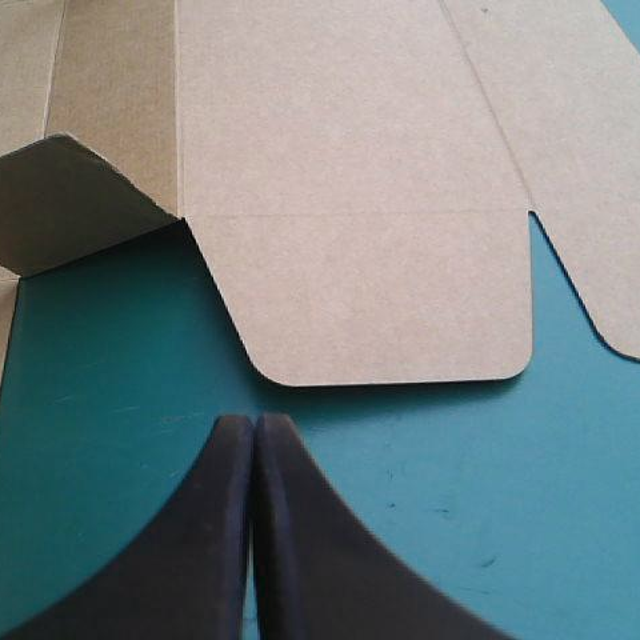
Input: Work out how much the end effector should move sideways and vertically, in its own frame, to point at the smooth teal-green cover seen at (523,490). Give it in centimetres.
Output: 10.9 centimetres to the right and 9.6 centimetres down
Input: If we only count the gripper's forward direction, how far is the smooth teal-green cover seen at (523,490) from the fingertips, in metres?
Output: ~0.117 metres
